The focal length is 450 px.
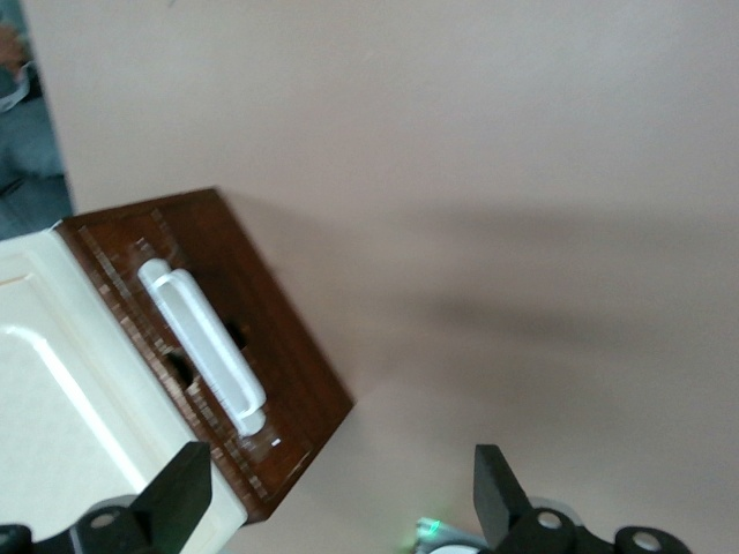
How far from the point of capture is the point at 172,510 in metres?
0.12

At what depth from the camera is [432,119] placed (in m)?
0.46

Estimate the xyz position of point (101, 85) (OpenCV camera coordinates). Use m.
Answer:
(-0.367, -0.267, 0.601)

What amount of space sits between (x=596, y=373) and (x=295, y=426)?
0.35 meters

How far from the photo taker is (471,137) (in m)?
0.45

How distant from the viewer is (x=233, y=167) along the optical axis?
0.57m

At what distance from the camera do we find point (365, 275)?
1.817ft

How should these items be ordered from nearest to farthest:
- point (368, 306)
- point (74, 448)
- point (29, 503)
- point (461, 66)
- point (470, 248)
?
point (29, 503)
point (74, 448)
point (461, 66)
point (470, 248)
point (368, 306)

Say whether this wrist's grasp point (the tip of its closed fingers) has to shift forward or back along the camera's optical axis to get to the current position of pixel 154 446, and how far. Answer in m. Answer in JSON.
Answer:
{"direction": "forward", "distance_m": 0.244}

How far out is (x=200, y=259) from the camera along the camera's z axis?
0.52 meters

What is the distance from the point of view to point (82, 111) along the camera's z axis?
2.067 ft

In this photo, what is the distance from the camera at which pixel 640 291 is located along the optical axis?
44.0 centimetres

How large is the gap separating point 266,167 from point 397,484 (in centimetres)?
48.8

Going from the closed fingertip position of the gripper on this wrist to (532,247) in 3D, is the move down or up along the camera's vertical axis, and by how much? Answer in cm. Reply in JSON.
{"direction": "up", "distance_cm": 9.0}

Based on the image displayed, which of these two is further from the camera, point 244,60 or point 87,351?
point 244,60

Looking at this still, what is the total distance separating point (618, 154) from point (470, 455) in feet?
1.33

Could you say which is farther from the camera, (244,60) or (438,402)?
(438,402)

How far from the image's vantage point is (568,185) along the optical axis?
43.0 centimetres

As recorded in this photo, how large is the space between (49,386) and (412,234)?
371 mm

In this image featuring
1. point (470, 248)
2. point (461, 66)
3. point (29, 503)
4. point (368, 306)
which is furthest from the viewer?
point (368, 306)

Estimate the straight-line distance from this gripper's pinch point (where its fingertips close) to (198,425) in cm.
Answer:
32.9

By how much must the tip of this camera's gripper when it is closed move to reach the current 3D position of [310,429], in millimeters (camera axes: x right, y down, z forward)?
(-65, 127, 384)

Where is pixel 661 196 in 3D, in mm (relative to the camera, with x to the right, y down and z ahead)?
(262, -79, 404)

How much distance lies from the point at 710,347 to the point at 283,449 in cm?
45.4

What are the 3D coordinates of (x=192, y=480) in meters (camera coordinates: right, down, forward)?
(-0.053, 0.058, 0.130)

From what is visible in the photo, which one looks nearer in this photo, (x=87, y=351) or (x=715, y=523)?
(x=87, y=351)

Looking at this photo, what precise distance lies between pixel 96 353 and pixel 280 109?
0.32 metres
